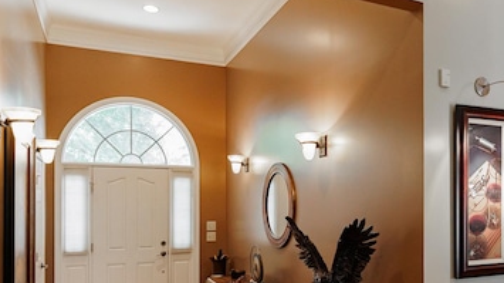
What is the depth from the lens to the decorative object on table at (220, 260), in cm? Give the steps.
Opposite edges: (219, 249), (219, 275)
Actual span across the line of sight ≈ 31.6 cm
Span in pixels = 275 - 249 = 26 px
Focal length ≈ 450 px
Depth = focal length × actual span / span in pixels = 450 × 31.6 / 26 = 546.9 cm
